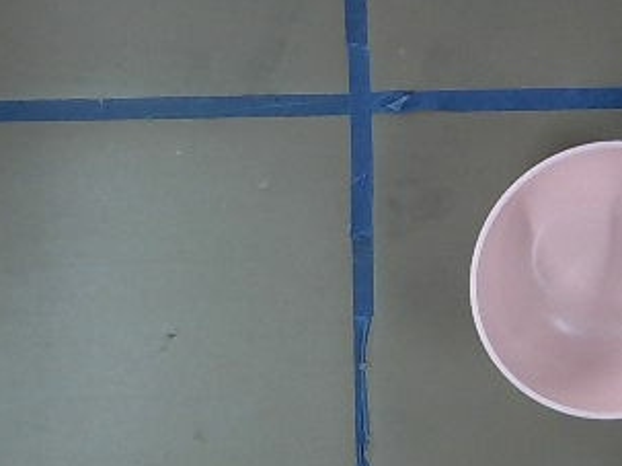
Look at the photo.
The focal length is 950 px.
Q: How far would I have to move to get from the spot at x=212, y=5 to the small deep pink bowl at x=612, y=274 in a straight line? I need it in inches. Number only.
A: 8.7
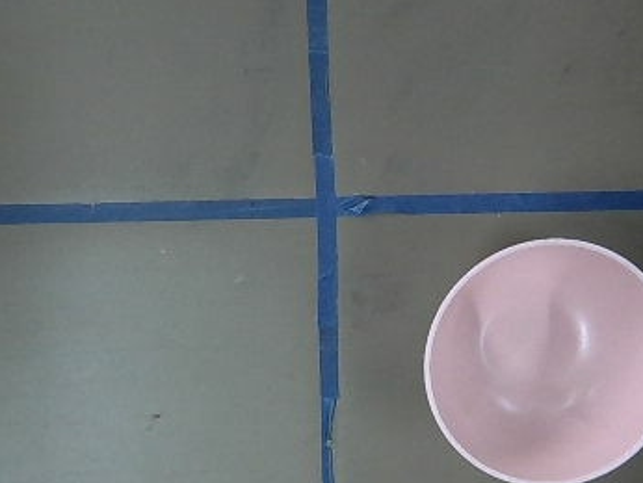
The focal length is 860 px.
Q: How far would I have to move to get from the spot at x=316, y=274 to the spot at x=593, y=104 in a straight line? I need it in inches. Number only.
A: 6.4
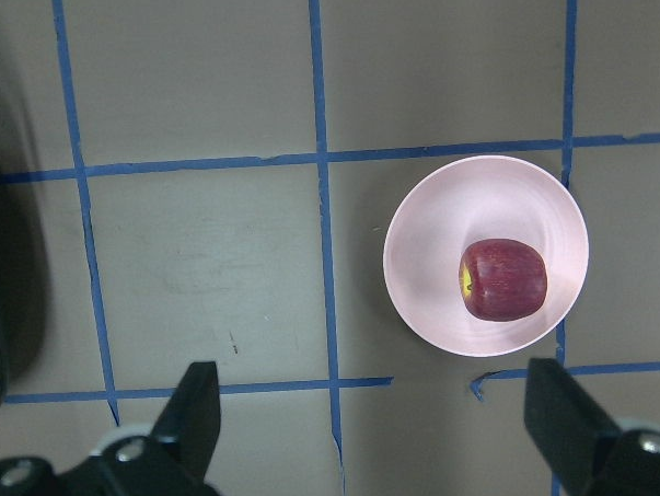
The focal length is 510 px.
Q: How far would I have to move to get from the apple at x=505, y=279 to the spot at x=292, y=91 in a straight line? I need it in inches. Number only.
A: 10.3
